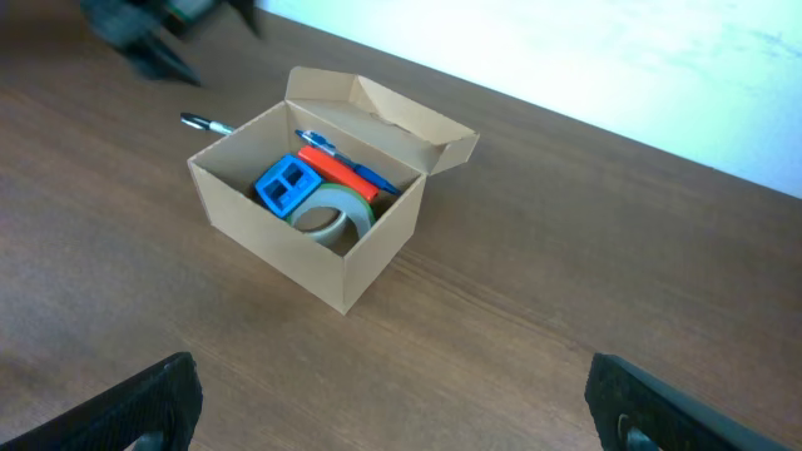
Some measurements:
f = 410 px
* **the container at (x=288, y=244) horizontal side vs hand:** left
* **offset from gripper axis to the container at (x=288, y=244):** left 0.102 m, down 0.102 m
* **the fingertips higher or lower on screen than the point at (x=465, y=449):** higher
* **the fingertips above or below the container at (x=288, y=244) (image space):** below
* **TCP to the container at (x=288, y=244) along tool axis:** 0.261 m
